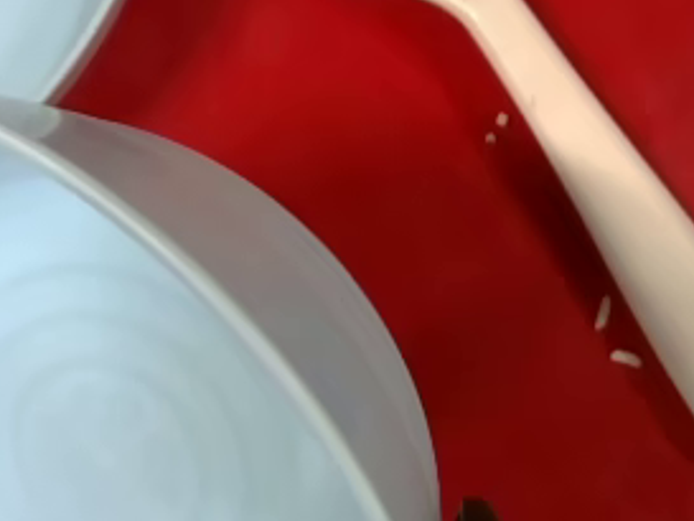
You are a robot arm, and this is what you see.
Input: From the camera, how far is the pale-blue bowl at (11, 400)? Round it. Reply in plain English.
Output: It's roughly 12 cm from the lens.
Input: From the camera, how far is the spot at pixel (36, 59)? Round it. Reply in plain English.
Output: It's roughly 16 cm from the lens.
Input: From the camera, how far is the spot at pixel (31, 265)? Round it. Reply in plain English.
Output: It's roughly 12 cm from the lens.
